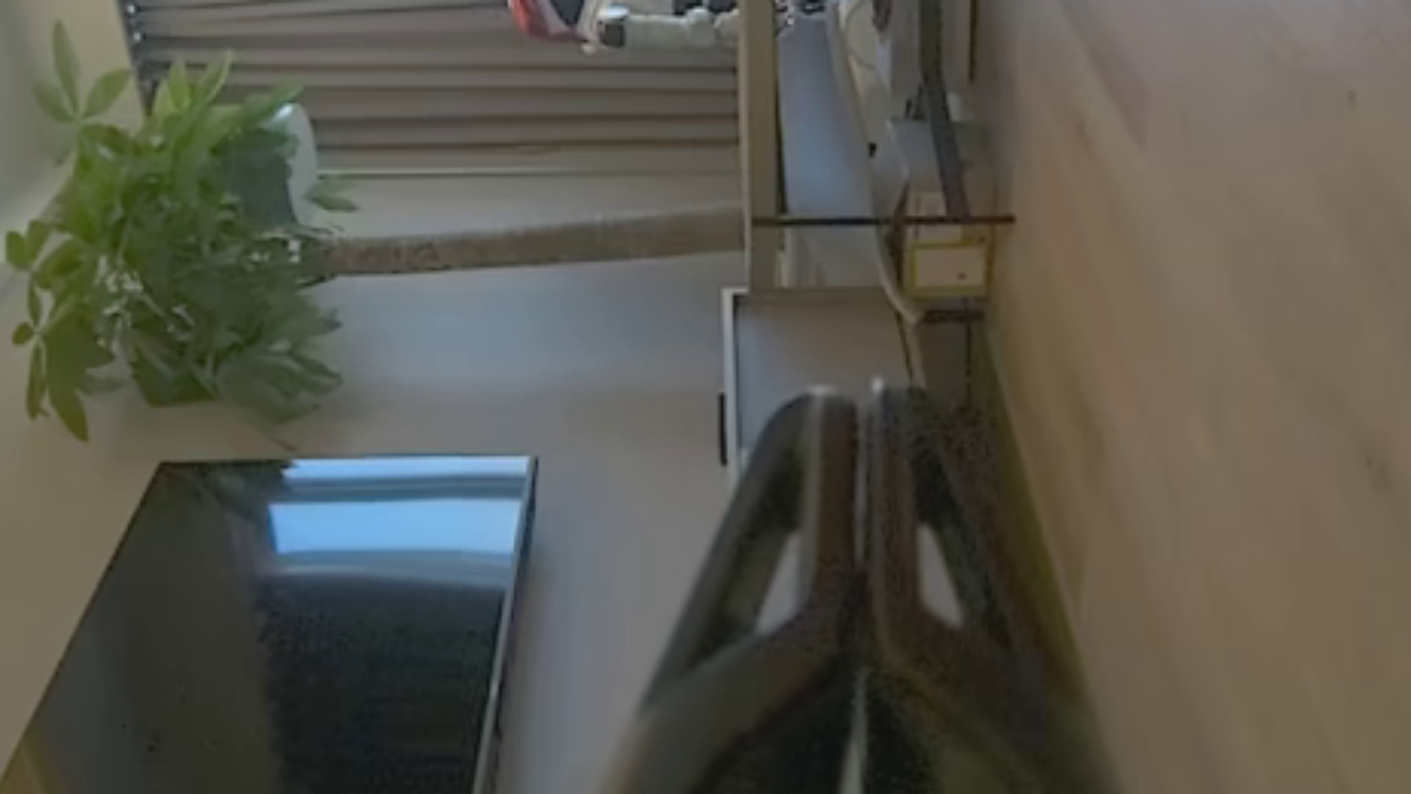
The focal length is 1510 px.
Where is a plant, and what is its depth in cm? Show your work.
Position in the image: (168, 257)
Edges: (12, 233), (297, 215)
Size in pixels = √((297 - 12)² + (233 - 215)²) = 286 px
Physical size ≈ 66.1 cm
Distance from the camera = focal length · physical size / size in pixels = 1510 · 66.1 / 286 = 349.0 cm
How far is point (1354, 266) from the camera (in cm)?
116.0
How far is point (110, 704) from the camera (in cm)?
254.9
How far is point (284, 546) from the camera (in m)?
2.83
